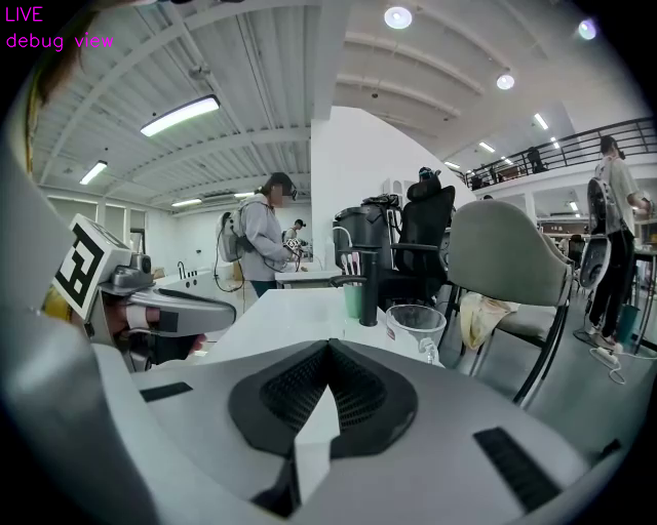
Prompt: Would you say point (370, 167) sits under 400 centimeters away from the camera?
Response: Yep

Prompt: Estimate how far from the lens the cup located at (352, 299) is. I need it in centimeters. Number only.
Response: 38.8

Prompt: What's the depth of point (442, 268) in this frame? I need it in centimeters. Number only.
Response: 75.8

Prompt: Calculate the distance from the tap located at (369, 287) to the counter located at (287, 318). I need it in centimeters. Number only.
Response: 24.0

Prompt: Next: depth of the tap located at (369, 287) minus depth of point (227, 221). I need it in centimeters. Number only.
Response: -66.5

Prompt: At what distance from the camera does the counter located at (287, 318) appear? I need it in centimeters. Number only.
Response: 41.4

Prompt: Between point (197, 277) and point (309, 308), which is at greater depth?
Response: point (197, 277)

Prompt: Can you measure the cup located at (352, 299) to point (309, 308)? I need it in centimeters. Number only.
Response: 16.7

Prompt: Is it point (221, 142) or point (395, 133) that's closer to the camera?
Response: point (221, 142)

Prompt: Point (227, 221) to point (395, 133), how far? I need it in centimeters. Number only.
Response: 358.4

